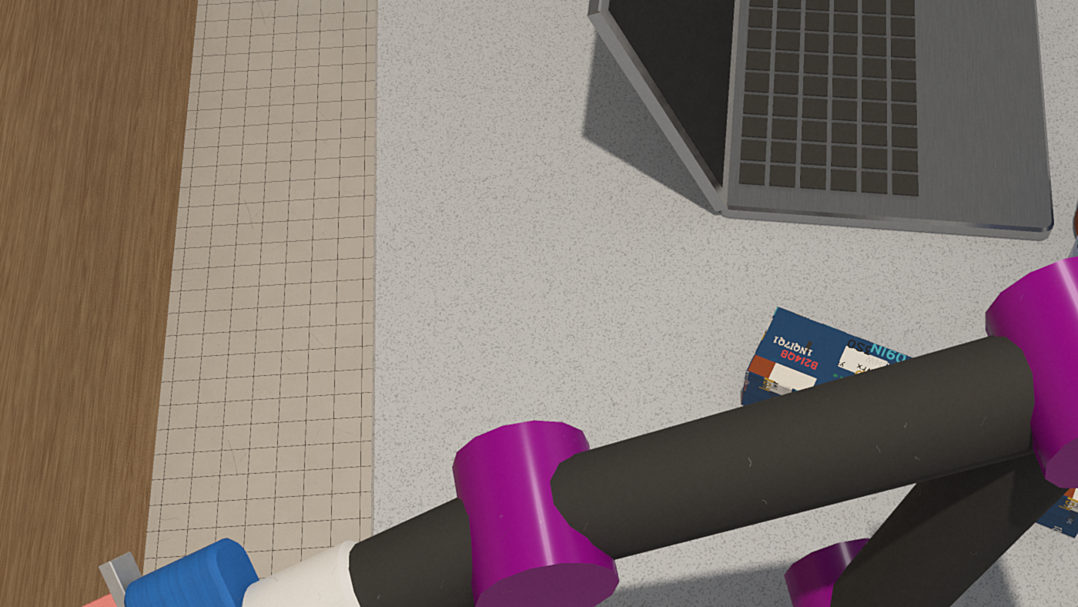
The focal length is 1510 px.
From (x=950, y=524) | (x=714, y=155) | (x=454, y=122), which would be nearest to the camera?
(x=950, y=524)

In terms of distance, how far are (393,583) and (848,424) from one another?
0.594ft

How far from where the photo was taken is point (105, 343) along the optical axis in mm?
1486

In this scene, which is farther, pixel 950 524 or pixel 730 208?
pixel 730 208

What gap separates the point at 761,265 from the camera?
0.93 m

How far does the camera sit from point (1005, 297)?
0.51 meters

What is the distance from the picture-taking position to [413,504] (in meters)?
0.85

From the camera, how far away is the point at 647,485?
1.779 feet

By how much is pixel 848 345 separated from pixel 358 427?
888 mm

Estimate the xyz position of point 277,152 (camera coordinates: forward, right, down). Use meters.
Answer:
(1.865, -0.322, -0.186)

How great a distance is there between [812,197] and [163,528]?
0.92 metres

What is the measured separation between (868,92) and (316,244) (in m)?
0.93

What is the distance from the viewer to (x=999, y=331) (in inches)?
20.18

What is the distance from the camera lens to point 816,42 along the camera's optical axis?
101.1 cm

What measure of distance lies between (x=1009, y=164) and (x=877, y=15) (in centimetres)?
14.6

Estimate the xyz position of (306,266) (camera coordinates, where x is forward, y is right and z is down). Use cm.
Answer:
(177.1, -27.1, -4.4)

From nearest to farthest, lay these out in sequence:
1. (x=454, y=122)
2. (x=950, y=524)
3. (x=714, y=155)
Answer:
1. (x=950, y=524)
2. (x=714, y=155)
3. (x=454, y=122)

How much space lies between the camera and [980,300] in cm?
91.2

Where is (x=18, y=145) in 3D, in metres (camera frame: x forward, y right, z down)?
(1.274, -0.437, -0.132)

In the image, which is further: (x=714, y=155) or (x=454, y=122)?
(x=454, y=122)

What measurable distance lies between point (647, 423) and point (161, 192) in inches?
40.29

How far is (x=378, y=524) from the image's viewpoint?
847mm
